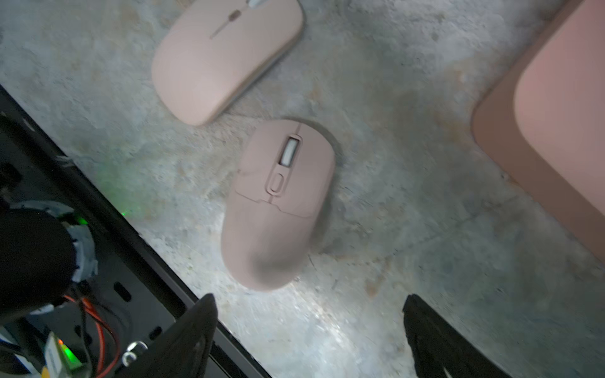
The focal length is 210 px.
1. If each object's y is its pixel distance from the top edge of the image, which is farther from zero, the flat pink mouse @ (x=226, y=55) or the rounded pink mouse @ (x=278, y=203)?
The rounded pink mouse.
2. A scan reads the image's pixels row by row starting from the top. Which does it reach first, the rounded pink mouse @ (x=278, y=203) or the flat pink mouse @ (x=226, y=55)?
The flat pink mouse.
